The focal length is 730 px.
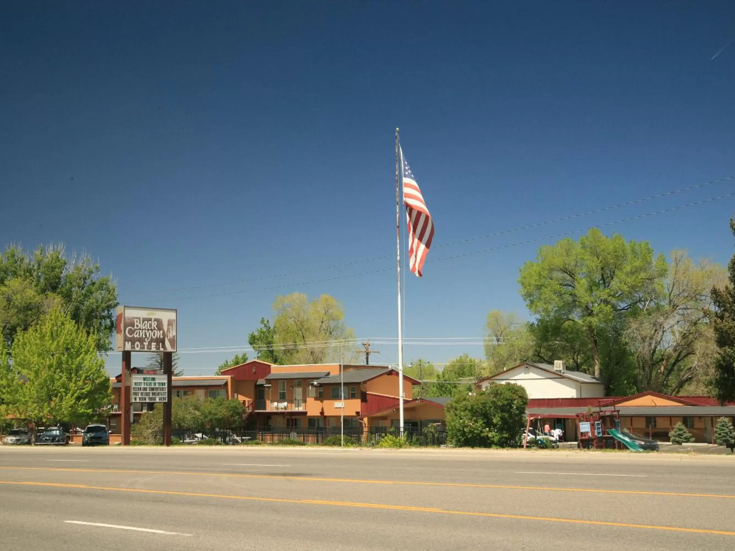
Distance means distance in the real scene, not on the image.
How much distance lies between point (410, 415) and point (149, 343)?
92.7 feet

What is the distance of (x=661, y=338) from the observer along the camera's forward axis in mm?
67047

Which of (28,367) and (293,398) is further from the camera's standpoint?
(293,398)

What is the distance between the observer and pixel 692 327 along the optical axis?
6539 centimetres

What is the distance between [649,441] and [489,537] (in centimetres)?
3785

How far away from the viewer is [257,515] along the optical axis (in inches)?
488

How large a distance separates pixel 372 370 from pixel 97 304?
1248 inches

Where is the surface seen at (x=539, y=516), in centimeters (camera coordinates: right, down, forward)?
(268, 376, 1132)

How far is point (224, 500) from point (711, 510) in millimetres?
8834

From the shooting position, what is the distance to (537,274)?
74565mm

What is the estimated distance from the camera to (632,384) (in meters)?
75.9

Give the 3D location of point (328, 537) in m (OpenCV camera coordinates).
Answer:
(-0.54, 3.66, 10.17)

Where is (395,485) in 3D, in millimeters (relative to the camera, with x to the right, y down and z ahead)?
(623, 4697, 16274)

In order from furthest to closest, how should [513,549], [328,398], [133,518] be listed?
[328,398] > [133,518] > [513,549]

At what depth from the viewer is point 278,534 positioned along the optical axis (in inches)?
418

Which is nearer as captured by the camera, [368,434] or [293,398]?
[368,434]

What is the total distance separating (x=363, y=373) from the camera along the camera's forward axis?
67.6m

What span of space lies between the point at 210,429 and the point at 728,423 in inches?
1612

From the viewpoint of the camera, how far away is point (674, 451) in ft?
146

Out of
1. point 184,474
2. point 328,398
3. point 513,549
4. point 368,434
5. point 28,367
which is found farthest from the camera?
point 328,398

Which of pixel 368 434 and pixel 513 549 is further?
pixel 368 434

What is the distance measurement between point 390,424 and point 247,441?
17120mm

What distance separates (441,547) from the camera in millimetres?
9346
